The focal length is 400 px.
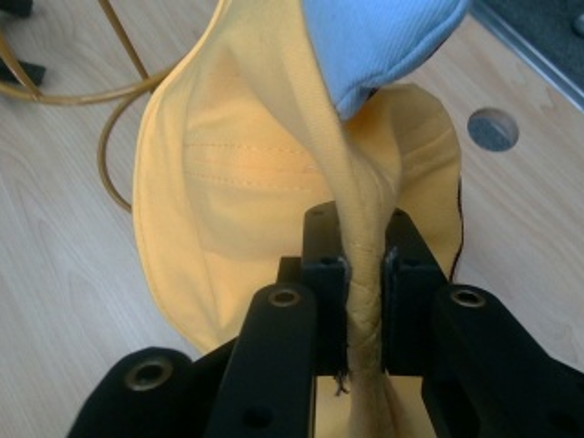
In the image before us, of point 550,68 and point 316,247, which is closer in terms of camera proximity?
point 316,247

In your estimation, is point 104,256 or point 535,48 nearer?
point 104,256

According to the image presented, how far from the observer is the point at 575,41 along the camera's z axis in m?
1.12

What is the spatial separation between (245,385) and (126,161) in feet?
1.21

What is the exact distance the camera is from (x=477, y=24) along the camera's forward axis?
0.41 meters

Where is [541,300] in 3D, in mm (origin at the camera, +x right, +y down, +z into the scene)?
(208, 68, 318)

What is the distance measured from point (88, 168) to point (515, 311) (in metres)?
0.40

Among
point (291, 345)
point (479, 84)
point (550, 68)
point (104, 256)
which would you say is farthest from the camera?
point (550, 68)

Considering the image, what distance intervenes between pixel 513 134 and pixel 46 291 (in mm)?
445

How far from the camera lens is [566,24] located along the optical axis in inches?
44.73

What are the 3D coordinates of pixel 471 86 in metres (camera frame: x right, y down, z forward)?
(0.181, -0.134, 0.389)

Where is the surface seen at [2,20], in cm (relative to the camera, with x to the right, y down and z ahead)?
(-31.5, -21.7, 44.9)

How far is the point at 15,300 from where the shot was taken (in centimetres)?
34.4

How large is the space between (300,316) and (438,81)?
1.280 feet

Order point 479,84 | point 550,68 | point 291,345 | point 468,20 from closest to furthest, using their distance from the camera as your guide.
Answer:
point 291,345 → point 479,84 → point 468,20 → point 550,68

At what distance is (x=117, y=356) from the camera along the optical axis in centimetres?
32.4

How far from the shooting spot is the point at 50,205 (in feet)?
1.22

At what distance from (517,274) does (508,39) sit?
1.09 meters

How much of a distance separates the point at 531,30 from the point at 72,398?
4.584 feet

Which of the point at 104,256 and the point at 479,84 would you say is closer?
the point at 104,256

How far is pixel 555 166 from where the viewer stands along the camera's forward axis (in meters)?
0.36

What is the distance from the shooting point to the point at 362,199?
88mm

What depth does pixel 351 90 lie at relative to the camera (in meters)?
0.09
